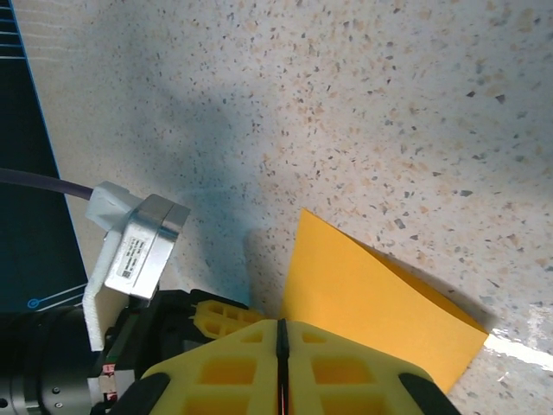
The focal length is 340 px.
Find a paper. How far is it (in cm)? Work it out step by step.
Position in the image: (348, 291)
Endpoints: (291, 261), (466, 366)
Size in the image = sqrt((466 - 291)**2 + (366 - 261)**2) = 204 px
Real size ~ 9.4 cm
Depth = focal length * real size / size in the image = 340 * 9.4 / 204 = 15.7 cm
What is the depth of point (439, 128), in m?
0.12
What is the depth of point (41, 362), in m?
0.17
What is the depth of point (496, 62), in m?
0.10
